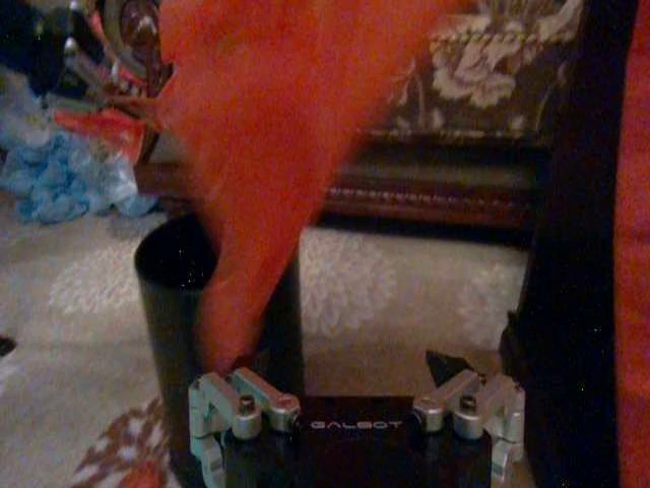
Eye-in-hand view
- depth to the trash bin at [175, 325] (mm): 366
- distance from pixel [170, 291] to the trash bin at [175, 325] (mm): 33
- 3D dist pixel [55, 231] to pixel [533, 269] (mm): 1417
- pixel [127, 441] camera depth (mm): 530
